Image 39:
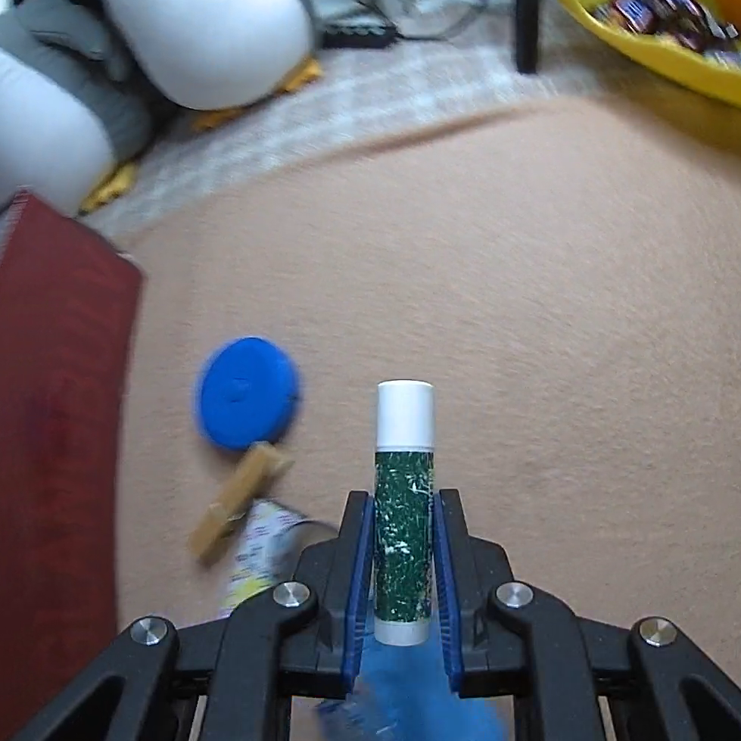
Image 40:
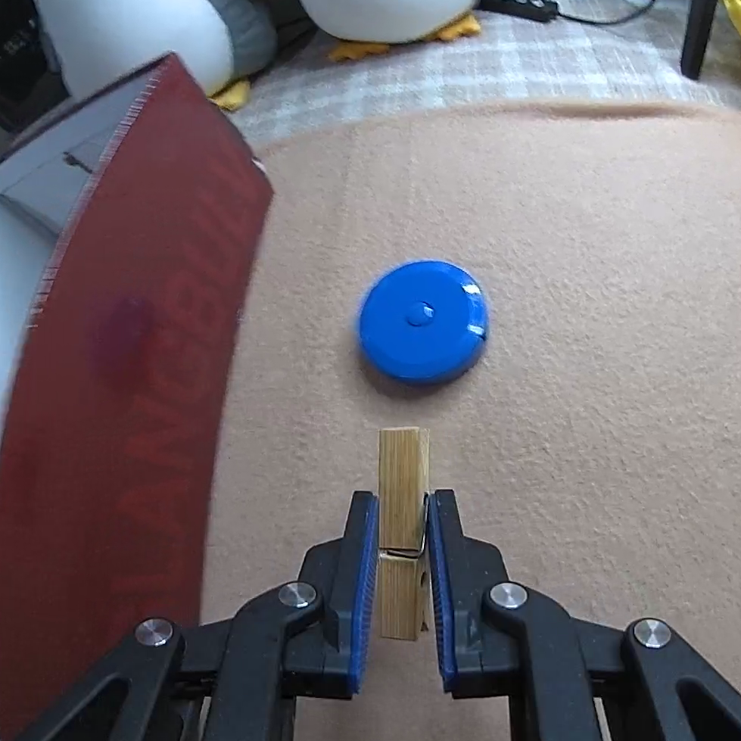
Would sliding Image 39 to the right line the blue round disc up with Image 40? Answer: yes
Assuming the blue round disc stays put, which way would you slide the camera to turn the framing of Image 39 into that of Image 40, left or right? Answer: left
